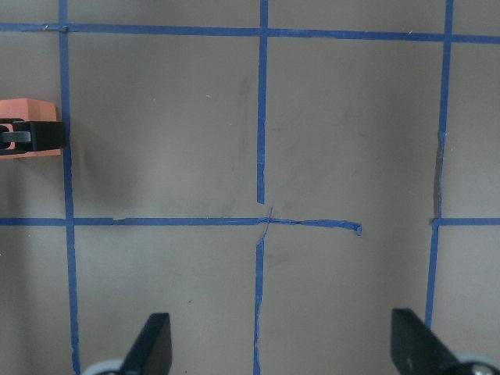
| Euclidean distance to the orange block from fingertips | 37 cm. |
